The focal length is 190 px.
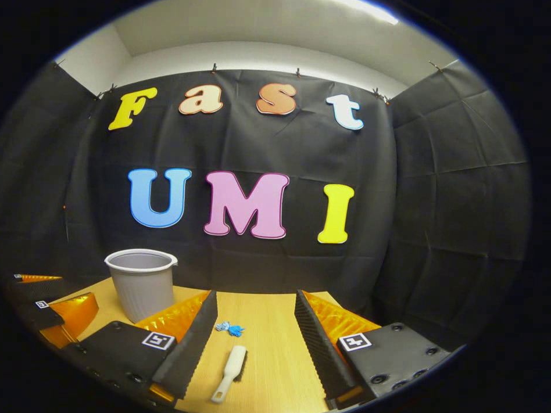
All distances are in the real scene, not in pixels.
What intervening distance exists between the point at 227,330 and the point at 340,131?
103.1 centimetres

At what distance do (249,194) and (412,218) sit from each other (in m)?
0.774

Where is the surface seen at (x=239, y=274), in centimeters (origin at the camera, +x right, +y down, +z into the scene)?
(-15.1, 33.2, 73.7)

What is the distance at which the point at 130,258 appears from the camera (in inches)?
16.43

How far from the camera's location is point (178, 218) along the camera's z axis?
27.62 inches

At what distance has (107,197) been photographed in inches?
25.05

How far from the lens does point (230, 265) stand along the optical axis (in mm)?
732

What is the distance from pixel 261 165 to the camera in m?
0.740

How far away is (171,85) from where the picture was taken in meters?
0.692

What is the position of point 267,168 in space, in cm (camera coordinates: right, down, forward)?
(-3.2, -17.8, 74.3)

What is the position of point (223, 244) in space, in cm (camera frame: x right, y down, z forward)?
(-21.2, 18.0, 72.8)

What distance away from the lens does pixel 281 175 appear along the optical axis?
74.8cm

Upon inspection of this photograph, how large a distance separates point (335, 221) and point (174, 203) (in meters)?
0.703

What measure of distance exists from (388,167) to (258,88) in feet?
2.639

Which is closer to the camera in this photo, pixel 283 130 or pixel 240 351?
pixel 240 351

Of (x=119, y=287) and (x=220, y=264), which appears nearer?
(x=119, y=287)

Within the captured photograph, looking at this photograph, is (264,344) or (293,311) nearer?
(264,344)

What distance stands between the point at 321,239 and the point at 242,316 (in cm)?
48.2

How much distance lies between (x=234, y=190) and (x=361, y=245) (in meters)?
0.652

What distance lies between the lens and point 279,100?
78.3 centimetres

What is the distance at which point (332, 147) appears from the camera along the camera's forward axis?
792 millimetres
